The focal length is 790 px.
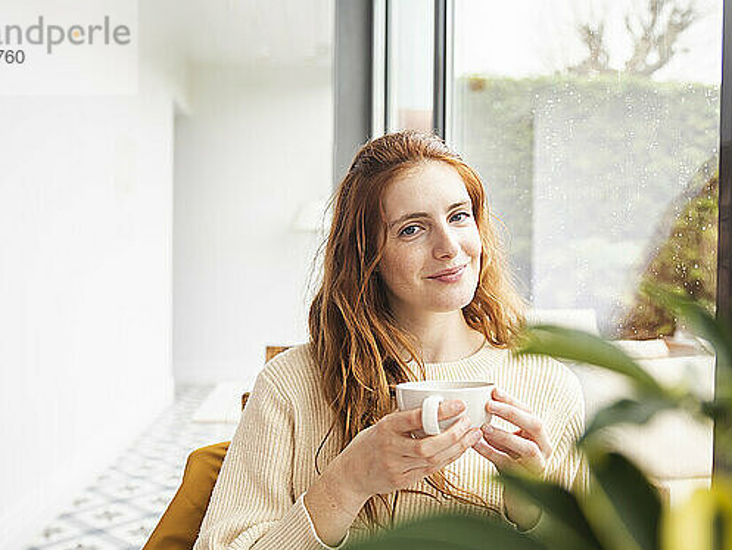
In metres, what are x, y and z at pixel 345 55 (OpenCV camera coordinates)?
(-0.06, -0.66, 2.39)

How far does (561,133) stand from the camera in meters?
1.18

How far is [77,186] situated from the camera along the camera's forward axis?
3.54m

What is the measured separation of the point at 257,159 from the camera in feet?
22.5

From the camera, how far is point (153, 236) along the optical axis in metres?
5.34

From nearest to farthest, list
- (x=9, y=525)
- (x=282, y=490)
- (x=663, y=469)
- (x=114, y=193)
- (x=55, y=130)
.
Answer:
(x=663, y=469) < (x=282, y=490) < (x=9, y=525) < (x=55, y=130) < (x=114, y=193)

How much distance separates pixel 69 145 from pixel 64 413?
1164mm

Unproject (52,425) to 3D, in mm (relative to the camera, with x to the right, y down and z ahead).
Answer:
(-1296, 621, 3265)

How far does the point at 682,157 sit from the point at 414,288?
16.9 inches

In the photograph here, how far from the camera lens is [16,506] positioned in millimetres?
2884

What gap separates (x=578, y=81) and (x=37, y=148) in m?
2.55

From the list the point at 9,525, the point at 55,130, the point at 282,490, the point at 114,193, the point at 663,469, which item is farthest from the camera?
the point at 114,193

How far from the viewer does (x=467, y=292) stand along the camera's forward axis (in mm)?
1079

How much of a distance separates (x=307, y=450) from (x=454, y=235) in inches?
13.8

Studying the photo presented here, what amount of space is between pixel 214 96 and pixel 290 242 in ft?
4.64

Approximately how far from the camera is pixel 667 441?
0.69 m

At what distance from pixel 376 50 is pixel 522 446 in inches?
71.0

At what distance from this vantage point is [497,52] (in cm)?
158

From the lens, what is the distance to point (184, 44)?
6.18 meters

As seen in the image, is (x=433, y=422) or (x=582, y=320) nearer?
(x=433, y=422)

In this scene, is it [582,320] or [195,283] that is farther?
[195,283]

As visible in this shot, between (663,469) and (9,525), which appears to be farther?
(9,525)

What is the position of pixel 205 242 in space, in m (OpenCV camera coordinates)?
(-1.38, -0.28, 6.81)
